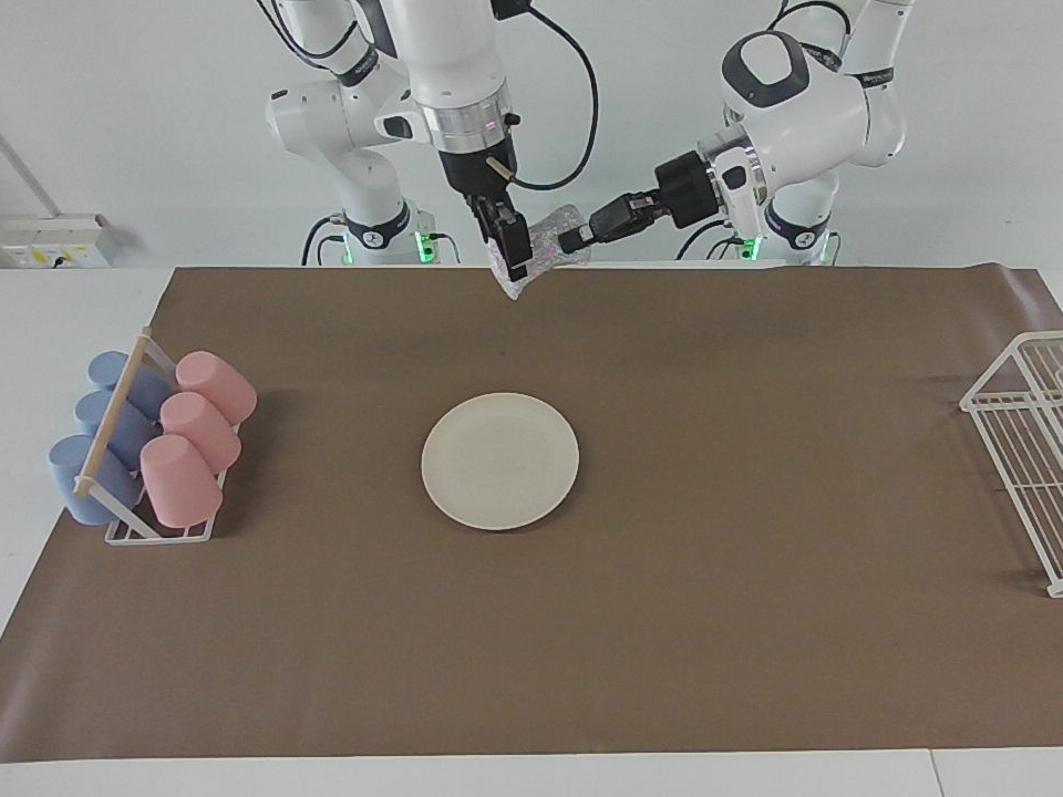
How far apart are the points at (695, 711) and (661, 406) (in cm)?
44.5
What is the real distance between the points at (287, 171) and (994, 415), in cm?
170.4
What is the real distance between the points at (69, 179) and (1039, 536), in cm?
226.0
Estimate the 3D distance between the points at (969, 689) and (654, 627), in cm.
38.8
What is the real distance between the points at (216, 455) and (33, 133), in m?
1.349
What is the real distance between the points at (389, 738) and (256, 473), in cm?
43.1
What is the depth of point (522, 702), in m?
0.816
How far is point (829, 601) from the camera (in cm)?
89.7
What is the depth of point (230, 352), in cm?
111.6
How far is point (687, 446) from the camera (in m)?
1.031
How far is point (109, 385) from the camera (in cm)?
87.3
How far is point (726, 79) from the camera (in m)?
0.752
